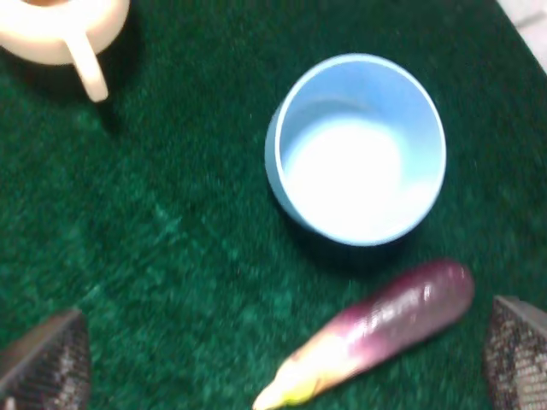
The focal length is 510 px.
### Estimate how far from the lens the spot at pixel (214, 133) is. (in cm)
35.0 cm

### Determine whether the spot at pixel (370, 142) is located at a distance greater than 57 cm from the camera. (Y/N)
N

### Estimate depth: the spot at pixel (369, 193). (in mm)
378 mm

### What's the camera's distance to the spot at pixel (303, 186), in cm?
36.6 cm

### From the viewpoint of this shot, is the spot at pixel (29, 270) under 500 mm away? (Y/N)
Y

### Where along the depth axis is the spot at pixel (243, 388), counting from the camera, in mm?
352 mm

